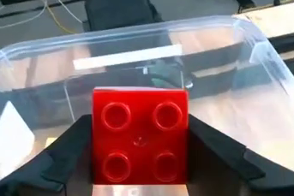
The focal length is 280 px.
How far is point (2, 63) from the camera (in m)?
0.270
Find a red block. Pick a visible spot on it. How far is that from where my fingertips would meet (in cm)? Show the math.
Where the fingertips would meet: at (140, 125), depth: about 10.9 cm
Red block: at (140, 134), depth: about 9.1 cm
Ahead = object depth - fingertip depth = 9.1 - 10.9 = -1.8 cm
Right of the fingertips: about -0.2 cm
Down from the fingertips: about 0.0 cm
Distance = sqrt(ahead^2 + right^2 + down^2) = sqrt((-1.8)^2 + (-0.2)^2 + 0.0^2) = 1.8 cm
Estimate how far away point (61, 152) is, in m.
0.073
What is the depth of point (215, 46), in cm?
26.5
